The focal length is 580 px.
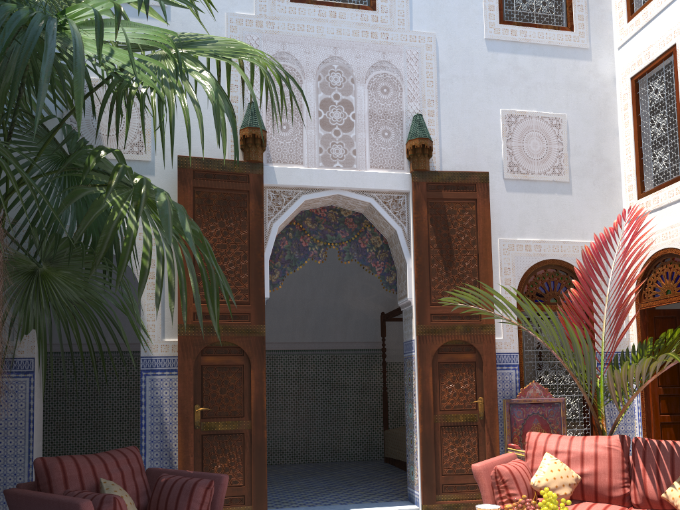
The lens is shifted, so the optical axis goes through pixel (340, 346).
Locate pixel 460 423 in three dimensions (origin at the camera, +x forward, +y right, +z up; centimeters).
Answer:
(415, 86, -55)

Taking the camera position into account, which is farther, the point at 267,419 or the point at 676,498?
the point at 267,419

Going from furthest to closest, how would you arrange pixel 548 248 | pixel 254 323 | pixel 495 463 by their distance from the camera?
1. pixel 548 248
2. pixel 254 323
3. pixel 495 463

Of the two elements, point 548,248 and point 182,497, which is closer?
point 182,497

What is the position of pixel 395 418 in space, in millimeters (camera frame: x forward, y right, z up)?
(7009, 668, -865)

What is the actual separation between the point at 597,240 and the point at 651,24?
6.30 ft

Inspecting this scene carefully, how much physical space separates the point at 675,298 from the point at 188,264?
333 centimetres

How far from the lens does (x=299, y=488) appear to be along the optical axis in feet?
16.7

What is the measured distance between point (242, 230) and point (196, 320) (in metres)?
0.69

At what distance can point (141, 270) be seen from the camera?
3.24 m

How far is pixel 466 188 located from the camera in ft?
14.0

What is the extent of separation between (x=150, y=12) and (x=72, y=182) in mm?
1313

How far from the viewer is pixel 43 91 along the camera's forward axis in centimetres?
181

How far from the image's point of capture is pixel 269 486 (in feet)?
17.1

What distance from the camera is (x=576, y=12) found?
15.3ft

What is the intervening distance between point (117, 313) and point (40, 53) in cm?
379

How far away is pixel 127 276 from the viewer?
6.54 metres

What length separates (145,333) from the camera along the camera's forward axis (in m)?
3.63

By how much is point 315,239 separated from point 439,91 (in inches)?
57.5

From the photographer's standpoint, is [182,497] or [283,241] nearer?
[182,497]

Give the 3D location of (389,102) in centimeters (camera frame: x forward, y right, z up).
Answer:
(432, 37, 181)

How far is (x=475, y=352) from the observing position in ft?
13.8

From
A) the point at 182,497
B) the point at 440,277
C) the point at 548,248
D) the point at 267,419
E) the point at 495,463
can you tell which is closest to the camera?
the point at 182,497
